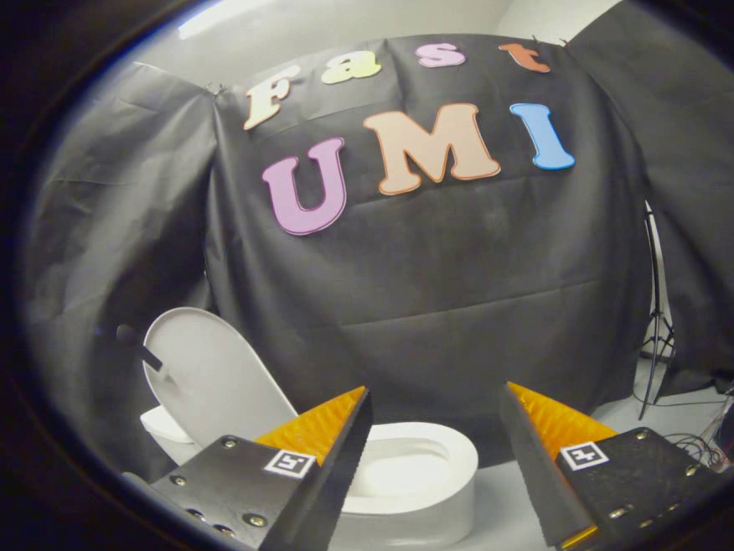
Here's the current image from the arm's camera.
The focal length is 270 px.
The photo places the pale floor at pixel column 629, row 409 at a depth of 62.7 cm.
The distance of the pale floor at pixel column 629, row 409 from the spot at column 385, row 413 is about 107.6 cm.
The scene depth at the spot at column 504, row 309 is 73.3 cm.
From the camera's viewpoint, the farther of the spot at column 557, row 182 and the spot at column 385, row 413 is the spot at column 385, row 413.
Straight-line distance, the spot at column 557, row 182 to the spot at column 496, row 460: 121.2 cm.
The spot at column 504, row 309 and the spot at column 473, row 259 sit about 19.6 cm from each other.
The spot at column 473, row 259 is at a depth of 75.0 cm.
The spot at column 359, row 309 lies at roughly 84.5 cm from the camera.
